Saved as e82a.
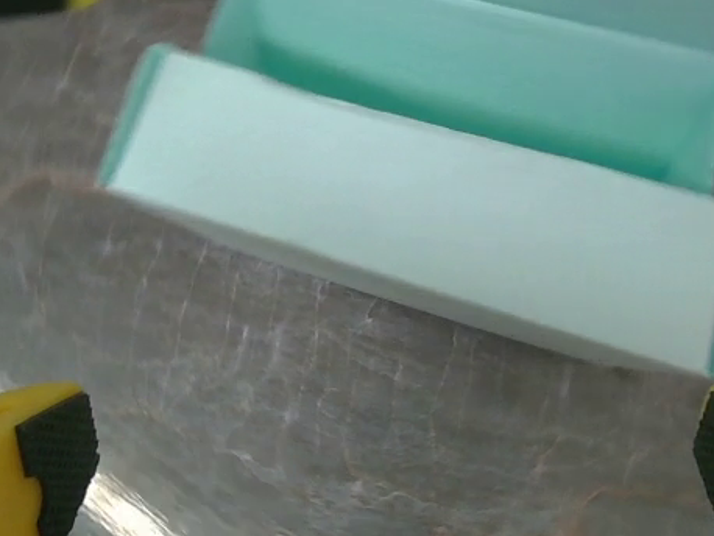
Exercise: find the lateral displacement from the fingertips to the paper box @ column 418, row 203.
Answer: 0.6 cm to the right
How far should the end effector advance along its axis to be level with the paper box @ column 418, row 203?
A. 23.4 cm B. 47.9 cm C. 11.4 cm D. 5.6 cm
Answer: D. 5.6 cm
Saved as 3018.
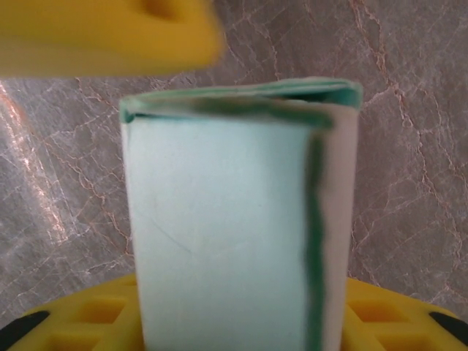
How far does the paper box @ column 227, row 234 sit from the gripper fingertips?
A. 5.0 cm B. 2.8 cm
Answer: A. 5.0 cm
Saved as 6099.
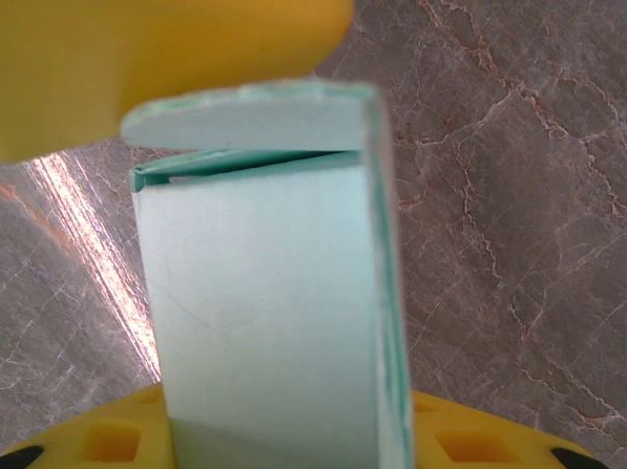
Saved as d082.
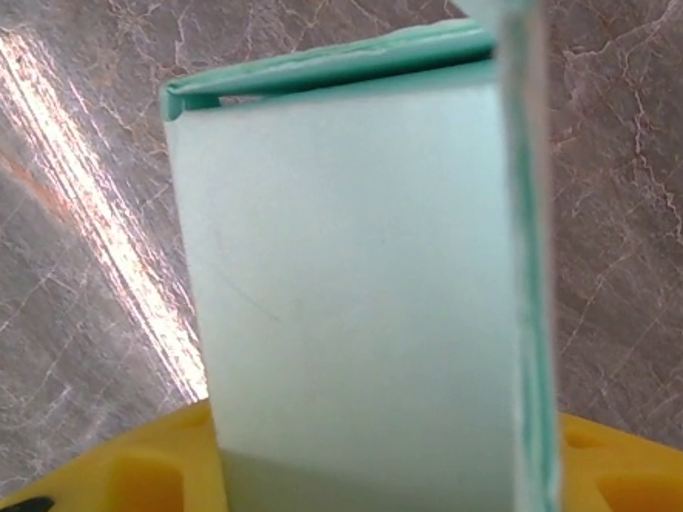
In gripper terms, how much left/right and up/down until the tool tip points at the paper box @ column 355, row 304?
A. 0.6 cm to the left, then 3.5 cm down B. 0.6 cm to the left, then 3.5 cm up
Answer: B. 0.6 cm to the left, then 3.5 cm up
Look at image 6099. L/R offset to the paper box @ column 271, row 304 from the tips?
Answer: 0.4 cm to the left
